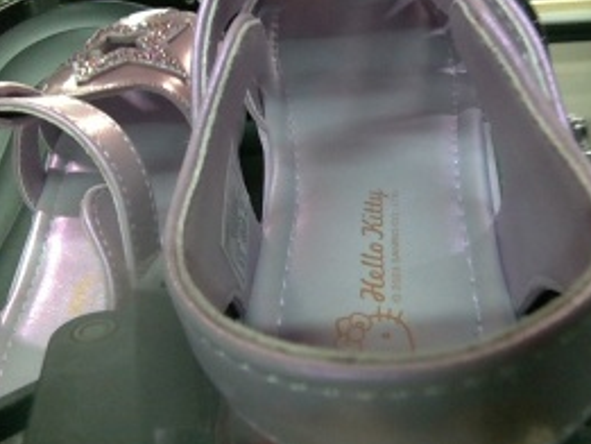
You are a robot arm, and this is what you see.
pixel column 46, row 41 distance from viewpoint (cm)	25.5
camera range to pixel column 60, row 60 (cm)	24.5
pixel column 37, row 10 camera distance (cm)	26.6
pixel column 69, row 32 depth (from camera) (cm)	25.5
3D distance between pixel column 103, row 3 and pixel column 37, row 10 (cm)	3.7
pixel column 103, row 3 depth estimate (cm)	26.1
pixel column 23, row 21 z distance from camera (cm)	26.6
